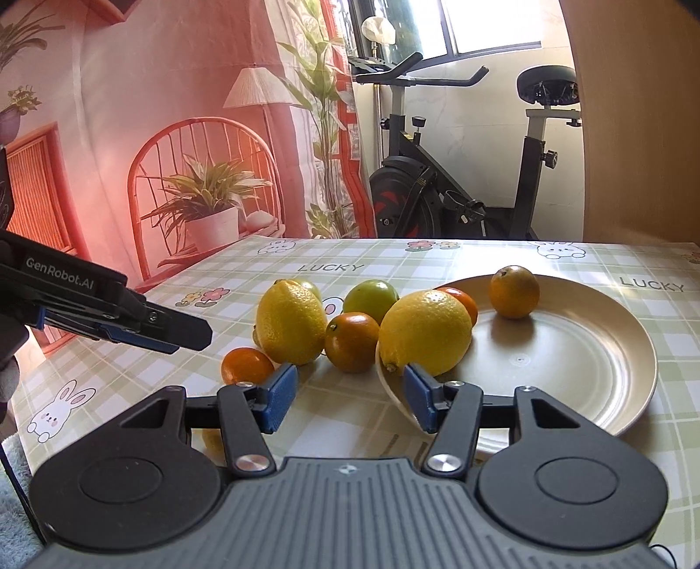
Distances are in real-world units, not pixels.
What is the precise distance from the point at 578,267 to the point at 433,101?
1.230 meters

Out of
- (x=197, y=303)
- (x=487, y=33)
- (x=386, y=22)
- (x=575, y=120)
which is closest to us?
(x=197, y=303)

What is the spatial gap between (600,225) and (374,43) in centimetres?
151.5

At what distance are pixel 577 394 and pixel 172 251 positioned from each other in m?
0.769

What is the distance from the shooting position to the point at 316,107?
3.046 ft

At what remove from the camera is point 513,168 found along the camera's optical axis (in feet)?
3.666

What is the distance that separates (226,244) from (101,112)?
0.453 m

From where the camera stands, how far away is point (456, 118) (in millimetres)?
1198

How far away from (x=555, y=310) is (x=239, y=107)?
815 mm

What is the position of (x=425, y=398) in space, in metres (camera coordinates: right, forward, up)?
(0.024, 0.096, -0.034)

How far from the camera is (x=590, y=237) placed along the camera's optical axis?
1.568 ft

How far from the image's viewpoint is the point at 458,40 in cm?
111.3

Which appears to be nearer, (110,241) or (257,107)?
(110,241)

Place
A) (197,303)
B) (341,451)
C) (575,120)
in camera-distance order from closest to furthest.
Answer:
(341,451) → (197,303) → (575,120)

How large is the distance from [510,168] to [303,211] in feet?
2.751

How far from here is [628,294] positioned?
0.232m

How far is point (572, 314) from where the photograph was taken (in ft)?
0.723

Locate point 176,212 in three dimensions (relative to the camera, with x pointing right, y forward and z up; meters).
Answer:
(-0.393, 0.661, 0.176)

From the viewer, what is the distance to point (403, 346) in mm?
185

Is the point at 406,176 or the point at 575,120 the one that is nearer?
the point at 575,120

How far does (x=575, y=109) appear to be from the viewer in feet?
2.131

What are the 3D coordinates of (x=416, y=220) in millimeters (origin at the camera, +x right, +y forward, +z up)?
(266, 1235, 267)
